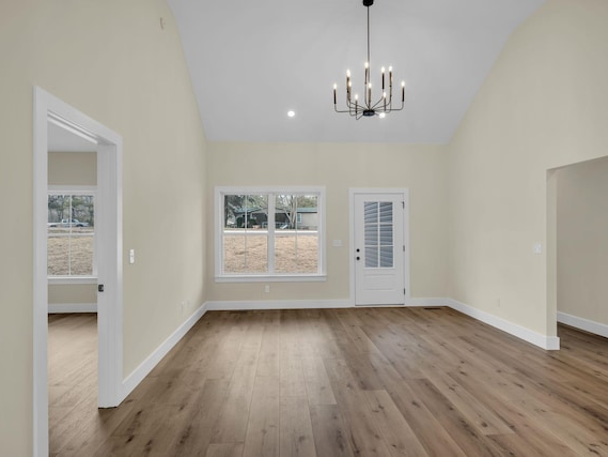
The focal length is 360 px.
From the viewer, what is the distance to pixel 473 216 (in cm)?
575

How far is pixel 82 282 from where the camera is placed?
628cm

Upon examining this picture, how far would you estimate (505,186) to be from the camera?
4934mm

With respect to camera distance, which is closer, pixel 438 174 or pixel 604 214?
pixel 604 214

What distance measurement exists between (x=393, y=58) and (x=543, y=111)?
2056 millimetres

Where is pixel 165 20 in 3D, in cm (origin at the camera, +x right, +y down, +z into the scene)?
(-156, -233, 400)

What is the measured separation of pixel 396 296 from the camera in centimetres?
648

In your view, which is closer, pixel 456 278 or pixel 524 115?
pixel 524 115

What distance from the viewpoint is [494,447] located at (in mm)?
2289

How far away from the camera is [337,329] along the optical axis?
16.7 ft

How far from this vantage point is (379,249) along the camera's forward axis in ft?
21.3

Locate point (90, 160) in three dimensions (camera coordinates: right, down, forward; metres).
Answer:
(-3.82, -1.22, 6.37)

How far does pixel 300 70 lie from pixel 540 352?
4763 mm

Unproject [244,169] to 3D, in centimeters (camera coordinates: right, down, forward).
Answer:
(-107, -105, 635)

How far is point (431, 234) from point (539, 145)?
254 cm

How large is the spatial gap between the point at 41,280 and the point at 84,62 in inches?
59.1

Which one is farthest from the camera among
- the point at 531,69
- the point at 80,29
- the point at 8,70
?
the point at 531,69

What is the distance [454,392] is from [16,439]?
306 cm

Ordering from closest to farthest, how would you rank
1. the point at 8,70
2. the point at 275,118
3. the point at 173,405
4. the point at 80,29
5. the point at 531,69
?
1. the point at 8,70
2. the point at 80,29
3. the point at 173,405
4. the point at 531,69
5. the point at 275,118

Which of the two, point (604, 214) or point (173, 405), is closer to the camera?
point (173, 405)

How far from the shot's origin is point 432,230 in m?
6.53

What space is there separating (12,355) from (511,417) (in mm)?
3216

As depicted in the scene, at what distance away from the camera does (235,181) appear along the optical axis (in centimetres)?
635
